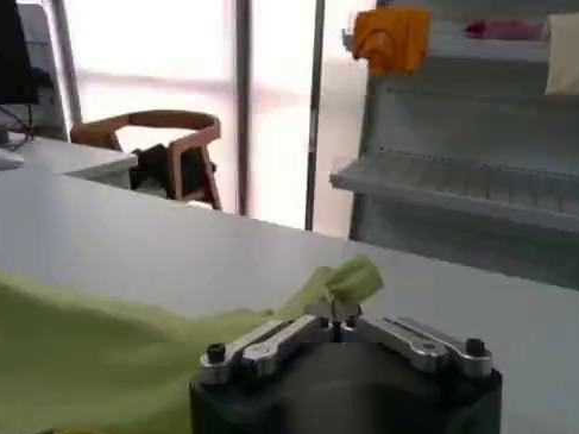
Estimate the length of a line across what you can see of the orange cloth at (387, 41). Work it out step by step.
True size ≈ 17.8 cm
Edges: (353, 41), (427, 41)
Size in pixels = 427 - 353 = 74 px
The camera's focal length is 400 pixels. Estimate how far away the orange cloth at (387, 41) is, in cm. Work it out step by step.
Distance from the camera = focal length * true size / size in pixels = 400 * 17.8 / 74 = 96.2 cm
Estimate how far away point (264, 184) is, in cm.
194.4
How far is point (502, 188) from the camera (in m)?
1.061
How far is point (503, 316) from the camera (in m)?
0.401
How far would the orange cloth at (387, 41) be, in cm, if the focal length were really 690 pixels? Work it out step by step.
Distance from the camera = focal length * true size / size in pixels = 690 * 17.8 / 74 = 166.0 cm
